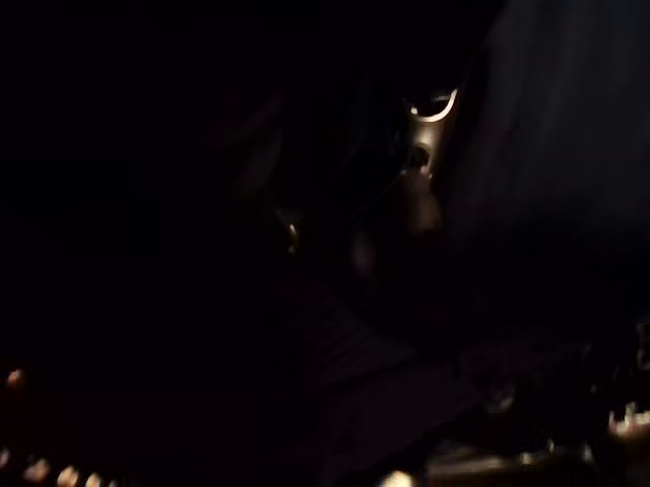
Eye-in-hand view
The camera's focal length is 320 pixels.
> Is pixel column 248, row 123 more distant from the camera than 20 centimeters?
No
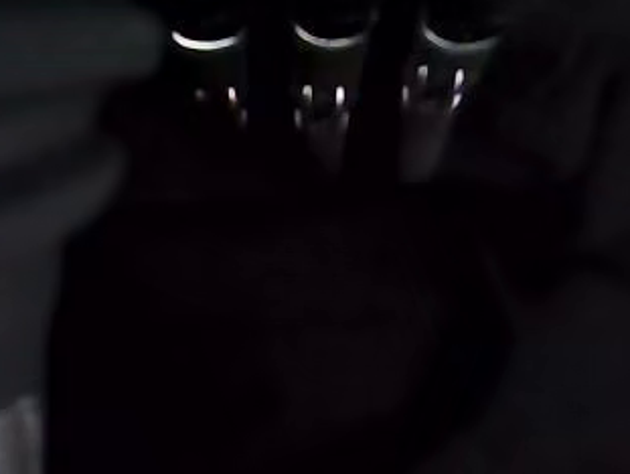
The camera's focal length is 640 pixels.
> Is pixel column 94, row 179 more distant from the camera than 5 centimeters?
Yes
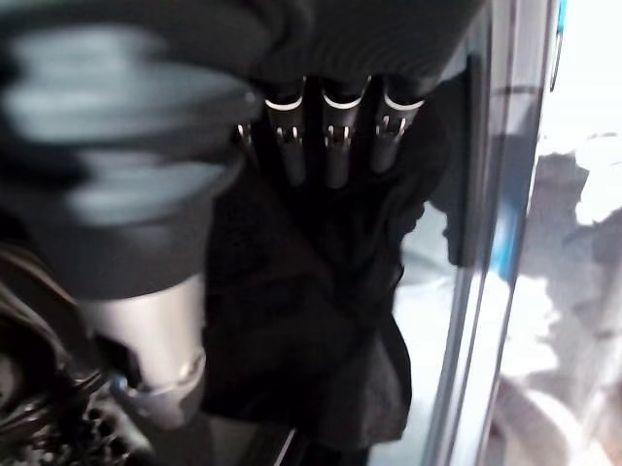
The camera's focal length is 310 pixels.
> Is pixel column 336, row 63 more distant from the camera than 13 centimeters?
No
